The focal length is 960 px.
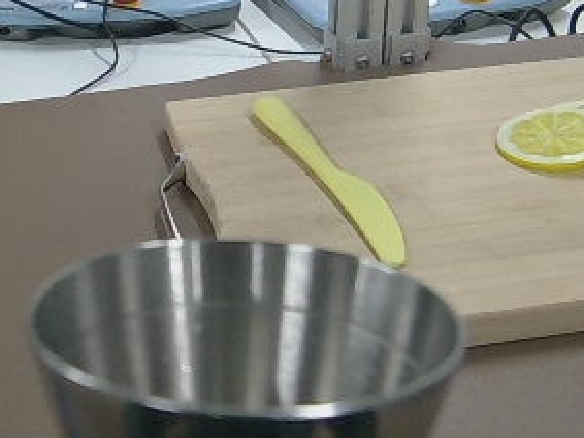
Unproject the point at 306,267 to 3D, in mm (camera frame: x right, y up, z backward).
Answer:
(3, -11, -235)

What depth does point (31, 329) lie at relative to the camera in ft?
0.636

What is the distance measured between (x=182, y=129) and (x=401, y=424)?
39.0 cm

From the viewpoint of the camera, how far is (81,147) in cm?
57.3

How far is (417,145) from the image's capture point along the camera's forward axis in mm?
540

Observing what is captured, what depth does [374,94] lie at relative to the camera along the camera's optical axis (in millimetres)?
598

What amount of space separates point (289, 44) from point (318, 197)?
52.6cm

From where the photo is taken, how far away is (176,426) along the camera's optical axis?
16.2 cm

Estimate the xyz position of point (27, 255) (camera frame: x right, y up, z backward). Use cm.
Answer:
(-13.2, -1.9, -47.3)

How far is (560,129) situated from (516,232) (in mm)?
98

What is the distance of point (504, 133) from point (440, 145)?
36mm

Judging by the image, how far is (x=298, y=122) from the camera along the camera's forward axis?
1.804 feet

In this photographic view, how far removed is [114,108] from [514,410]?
332mm

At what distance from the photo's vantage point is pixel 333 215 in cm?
47.6

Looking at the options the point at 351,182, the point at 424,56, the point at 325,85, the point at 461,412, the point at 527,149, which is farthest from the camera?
the point at 424,56

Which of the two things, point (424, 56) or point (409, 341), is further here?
point (424, 56)

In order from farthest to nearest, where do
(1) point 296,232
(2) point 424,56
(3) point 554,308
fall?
(2) point 424,56, (1) point 296,232, (3) point 554,308

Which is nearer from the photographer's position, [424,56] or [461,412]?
[461,412]

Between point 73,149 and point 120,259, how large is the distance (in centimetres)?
36.0

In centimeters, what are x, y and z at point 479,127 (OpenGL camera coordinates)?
(10.5, 5.3, -56.1)

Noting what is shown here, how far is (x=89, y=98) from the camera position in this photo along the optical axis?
631 millimetres

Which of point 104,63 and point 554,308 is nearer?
point 554,308

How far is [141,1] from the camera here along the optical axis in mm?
1016
